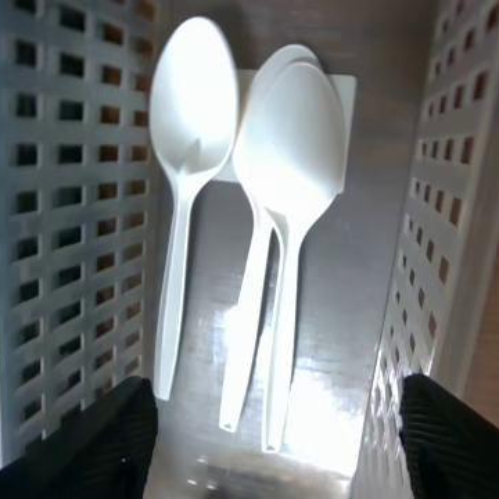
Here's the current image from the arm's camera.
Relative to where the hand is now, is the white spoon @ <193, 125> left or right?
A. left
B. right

A. left

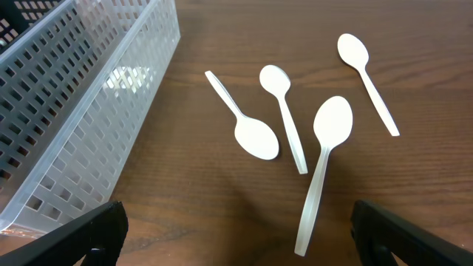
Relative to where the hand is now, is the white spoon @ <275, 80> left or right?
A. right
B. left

A. right

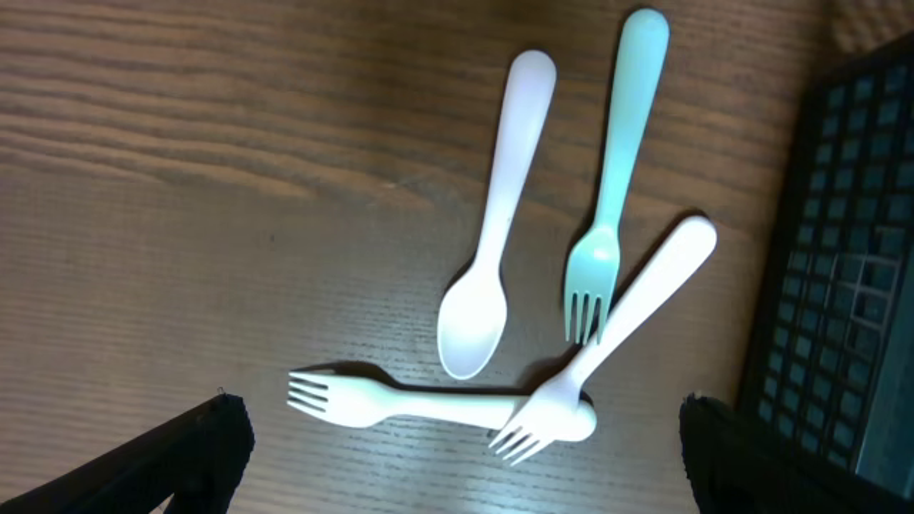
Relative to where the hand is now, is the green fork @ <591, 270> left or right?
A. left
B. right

B. right

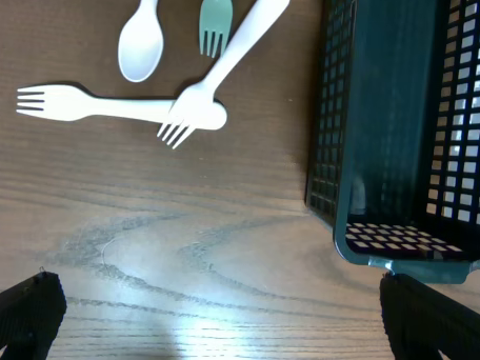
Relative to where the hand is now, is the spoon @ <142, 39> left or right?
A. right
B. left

B. left

